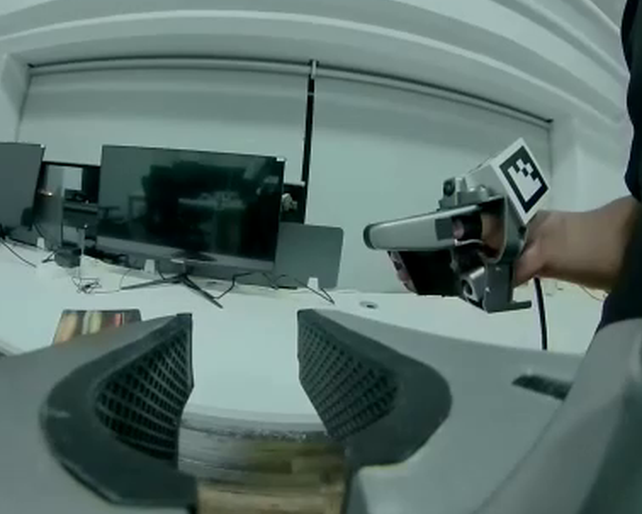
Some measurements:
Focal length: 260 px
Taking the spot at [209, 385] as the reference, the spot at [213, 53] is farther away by 0.47 metres.
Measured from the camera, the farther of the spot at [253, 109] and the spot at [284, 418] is the spot at [253, 109].
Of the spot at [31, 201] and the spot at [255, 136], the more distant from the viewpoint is the spot at [255, 136].
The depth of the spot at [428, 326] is 0.84 metres.
